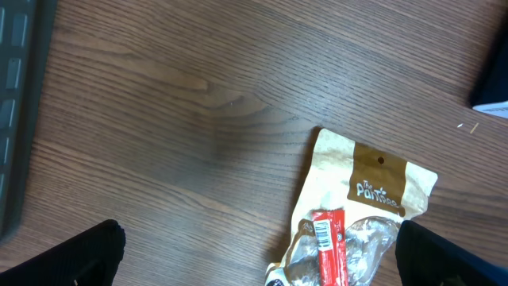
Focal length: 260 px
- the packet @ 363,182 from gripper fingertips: 20.3 cm
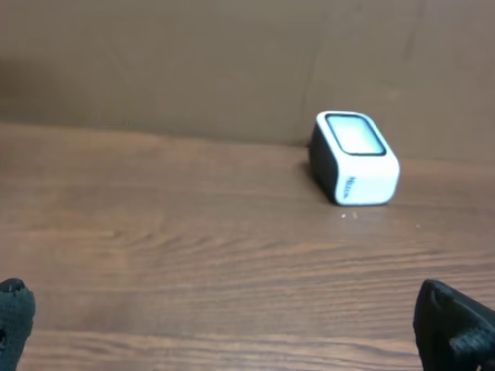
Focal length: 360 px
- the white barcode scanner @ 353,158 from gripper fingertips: 40.8 cm
